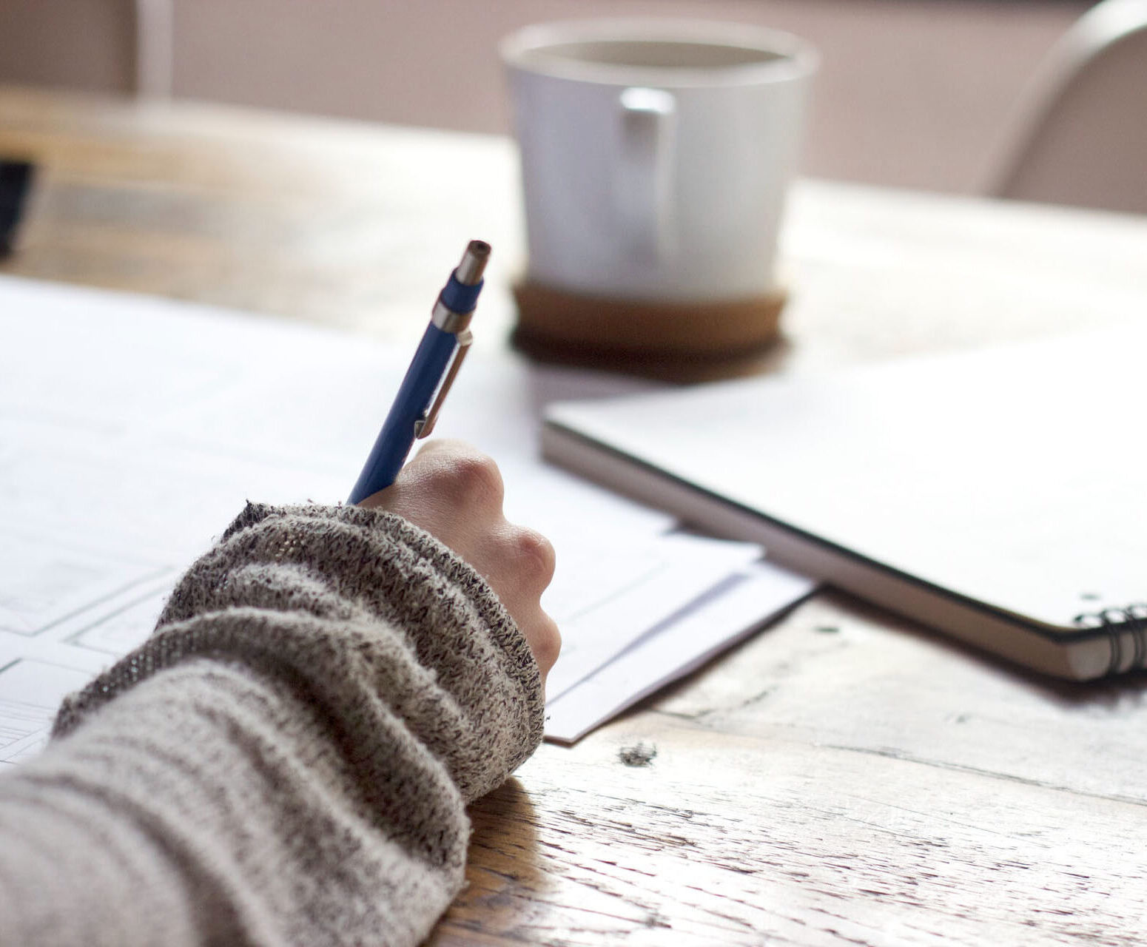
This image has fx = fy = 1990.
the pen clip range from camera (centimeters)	44.0
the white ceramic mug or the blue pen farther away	white ceramic mug
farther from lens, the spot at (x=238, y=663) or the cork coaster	cork coaster
